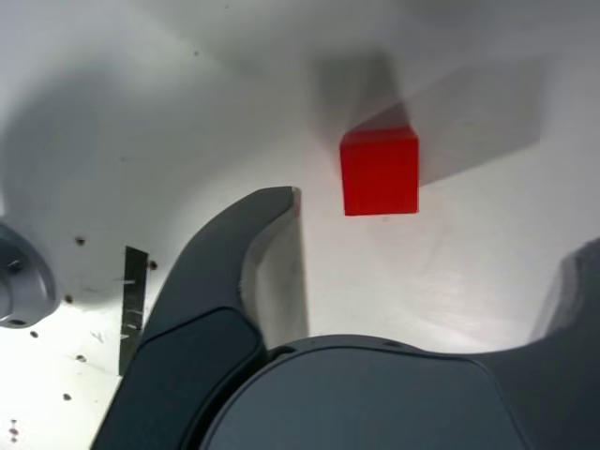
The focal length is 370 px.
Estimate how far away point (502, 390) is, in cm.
5.3
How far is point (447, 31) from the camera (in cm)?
19.6
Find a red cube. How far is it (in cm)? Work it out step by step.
Location: (380, 158)
Endpoints: (342, 172), (417, 169)
Apparent span = sqrt((417 - 342)^2 + (172 - 169)^2) = 75 px
True span: about 3.8 cm
Distance from the camera = focal length * true span / apparent span = 370 * 3.8 / 75 = 18.7 cm
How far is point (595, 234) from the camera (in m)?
0.223
